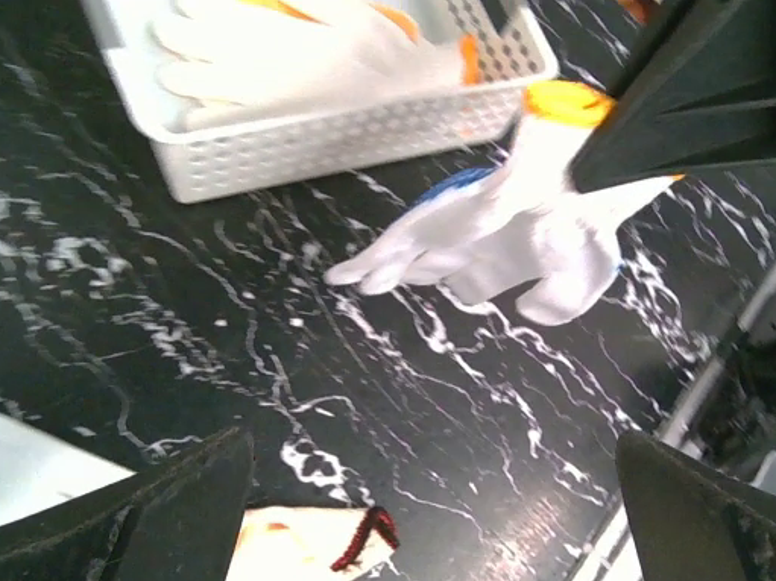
Operator: Which of right or left would make the claim 'the white glove at (x=298, y=555) isn't on the gripper's ___' the truth, judging by the camera view?
Robot: Right
Operator: Shifting the gripper to the camera's right: is that moving closer to the white glove at (x=298, y=555)?
Robot: No
